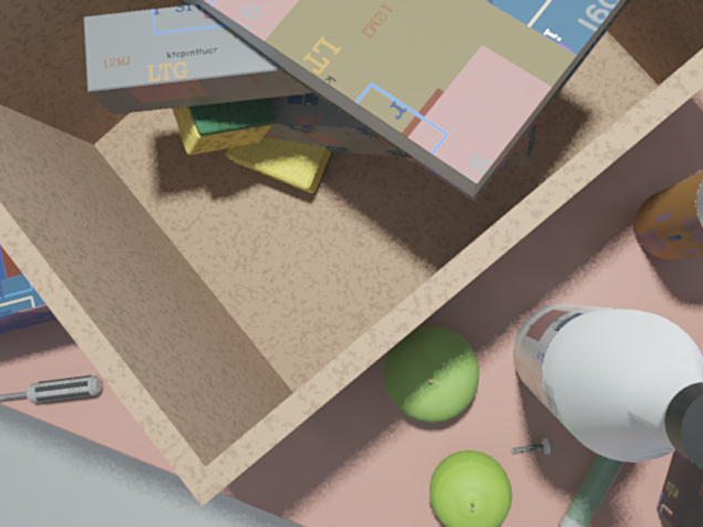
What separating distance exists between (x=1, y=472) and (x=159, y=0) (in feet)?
4.098

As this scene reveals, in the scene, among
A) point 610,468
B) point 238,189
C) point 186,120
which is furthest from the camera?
point 238,189

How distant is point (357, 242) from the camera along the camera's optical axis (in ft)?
1.783

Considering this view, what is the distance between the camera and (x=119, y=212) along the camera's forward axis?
501 mm

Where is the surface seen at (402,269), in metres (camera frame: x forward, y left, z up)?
(0.538, -0.041, -0.005)

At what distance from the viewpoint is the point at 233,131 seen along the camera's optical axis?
1.494ft

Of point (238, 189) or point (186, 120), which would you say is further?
point (238, 189)

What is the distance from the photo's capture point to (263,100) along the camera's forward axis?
18.22 inches

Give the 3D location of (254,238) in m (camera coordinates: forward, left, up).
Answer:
(0.554, 0.079, 0.020)

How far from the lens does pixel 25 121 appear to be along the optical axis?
0.472 m

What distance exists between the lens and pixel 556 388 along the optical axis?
340 mm

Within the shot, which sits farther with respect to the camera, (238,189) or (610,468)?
(238,189)

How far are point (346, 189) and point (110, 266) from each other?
205 millimetres

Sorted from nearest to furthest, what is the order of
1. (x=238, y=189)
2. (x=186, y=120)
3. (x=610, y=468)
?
(x=186, y=120) → (x=610, y=468) → (x=238, y=189)

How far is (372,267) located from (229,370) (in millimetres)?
148

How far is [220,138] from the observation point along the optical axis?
0.459 meters

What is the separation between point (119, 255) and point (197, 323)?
0.071 m

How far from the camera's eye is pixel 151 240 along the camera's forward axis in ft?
1.694

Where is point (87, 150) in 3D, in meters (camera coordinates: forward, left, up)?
(0.546, 0.212, 0.090)

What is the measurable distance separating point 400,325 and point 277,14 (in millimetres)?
182

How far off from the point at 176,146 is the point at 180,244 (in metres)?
0.082

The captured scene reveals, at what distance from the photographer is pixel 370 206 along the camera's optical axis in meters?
0.543
